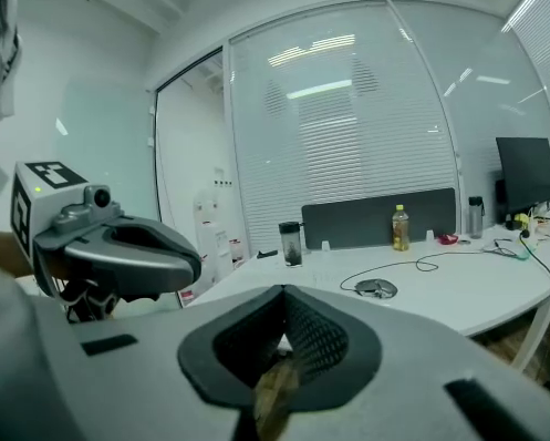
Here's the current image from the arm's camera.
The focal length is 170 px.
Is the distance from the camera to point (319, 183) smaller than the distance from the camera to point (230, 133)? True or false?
true
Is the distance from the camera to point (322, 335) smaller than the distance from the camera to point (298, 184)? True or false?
true
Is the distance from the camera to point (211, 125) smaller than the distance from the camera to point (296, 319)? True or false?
false
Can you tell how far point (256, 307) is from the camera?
around 0.078 m
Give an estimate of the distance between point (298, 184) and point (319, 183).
around 0.114 m
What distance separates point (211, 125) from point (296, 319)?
around 3.018 m
